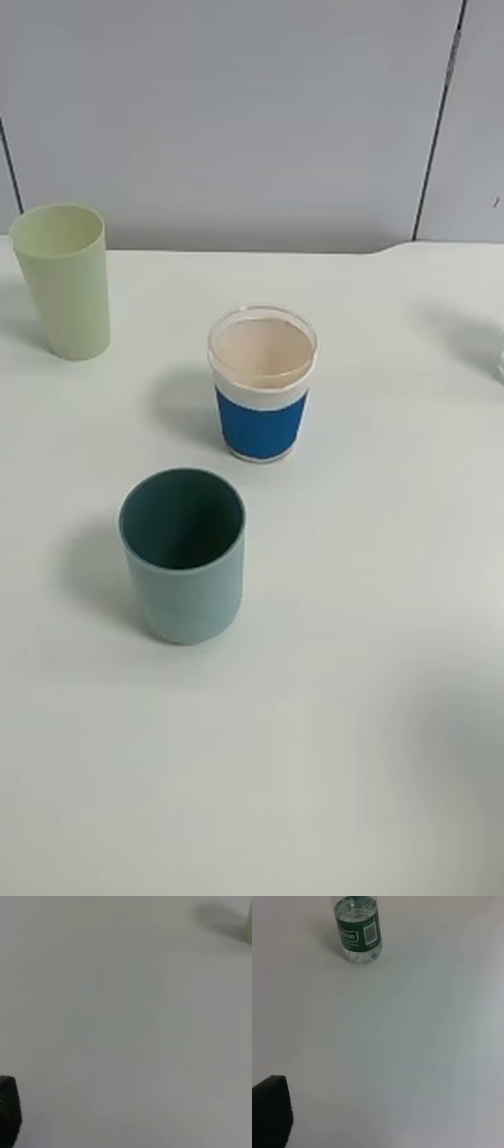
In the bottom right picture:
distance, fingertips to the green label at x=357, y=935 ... 0.372 m
